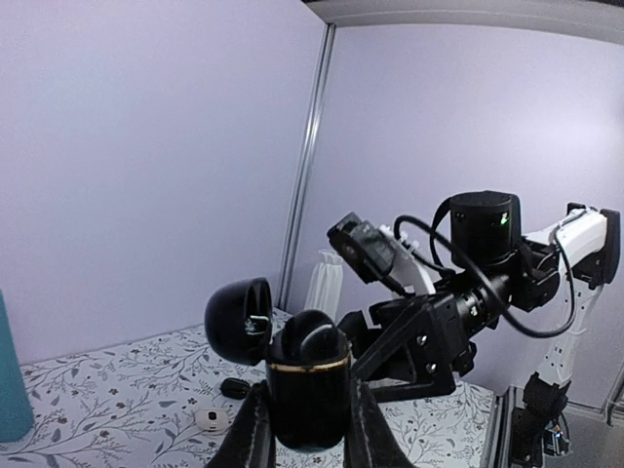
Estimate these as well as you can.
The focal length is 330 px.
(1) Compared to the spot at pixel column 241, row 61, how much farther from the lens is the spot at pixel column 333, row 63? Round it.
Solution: 23 centimeters.
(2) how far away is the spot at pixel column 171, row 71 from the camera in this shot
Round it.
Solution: 59 centimeters.
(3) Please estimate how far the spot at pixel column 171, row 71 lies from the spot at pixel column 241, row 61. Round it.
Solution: 20 centimeters.
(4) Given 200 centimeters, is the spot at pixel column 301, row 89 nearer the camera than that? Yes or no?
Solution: Yes.
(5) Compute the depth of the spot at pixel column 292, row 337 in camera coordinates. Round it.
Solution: 8 centimeters.
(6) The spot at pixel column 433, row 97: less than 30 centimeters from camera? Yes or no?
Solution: No.
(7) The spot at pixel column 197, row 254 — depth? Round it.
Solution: 76 centimeters.
